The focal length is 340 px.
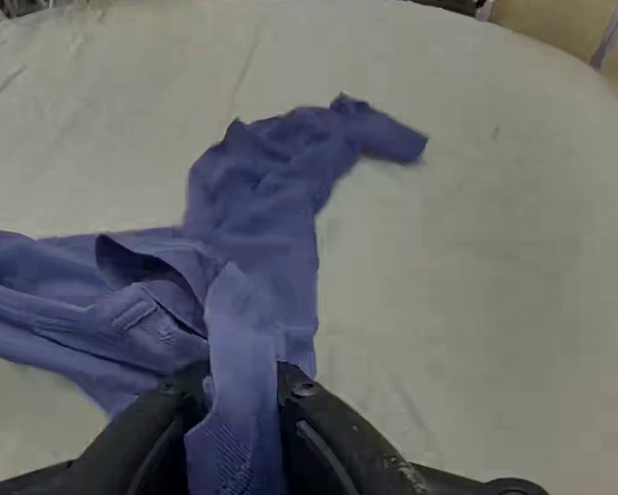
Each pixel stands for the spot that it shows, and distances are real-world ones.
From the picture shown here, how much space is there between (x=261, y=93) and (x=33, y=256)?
0.276m

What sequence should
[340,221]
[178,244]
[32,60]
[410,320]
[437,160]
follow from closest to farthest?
[178,244] → [410,320] → [340,221] → [437,160] → [32,60]

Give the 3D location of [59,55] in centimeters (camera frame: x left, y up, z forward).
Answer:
(38.8, 30.5, 38.6)

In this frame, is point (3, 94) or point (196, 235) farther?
point (3, 94)

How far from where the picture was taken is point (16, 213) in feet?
0.735

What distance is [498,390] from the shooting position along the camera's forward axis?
19.9 centimetres

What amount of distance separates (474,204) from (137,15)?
0.632 metres

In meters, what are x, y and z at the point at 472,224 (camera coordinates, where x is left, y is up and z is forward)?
(-0.138, 0.017, 0.272)

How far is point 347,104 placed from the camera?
0.311 m

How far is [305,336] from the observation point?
0.203 m

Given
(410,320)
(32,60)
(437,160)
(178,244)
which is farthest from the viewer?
(32,60)

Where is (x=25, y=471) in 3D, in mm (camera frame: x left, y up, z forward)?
(162, -144, 130)

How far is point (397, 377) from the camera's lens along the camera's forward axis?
200 mm

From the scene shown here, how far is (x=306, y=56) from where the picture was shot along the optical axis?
1.323ft

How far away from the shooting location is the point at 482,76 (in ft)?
1.460

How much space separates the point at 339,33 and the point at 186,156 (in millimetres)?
351

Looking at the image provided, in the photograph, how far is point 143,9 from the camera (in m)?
0.500

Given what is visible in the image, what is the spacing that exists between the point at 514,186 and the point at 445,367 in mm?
206

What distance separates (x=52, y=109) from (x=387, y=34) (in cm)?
50.8

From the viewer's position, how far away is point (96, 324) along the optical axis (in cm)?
15.3

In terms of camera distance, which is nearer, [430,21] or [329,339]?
[329,339]

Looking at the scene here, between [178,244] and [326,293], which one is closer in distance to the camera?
[178,244]

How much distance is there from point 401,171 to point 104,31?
1.772 ft
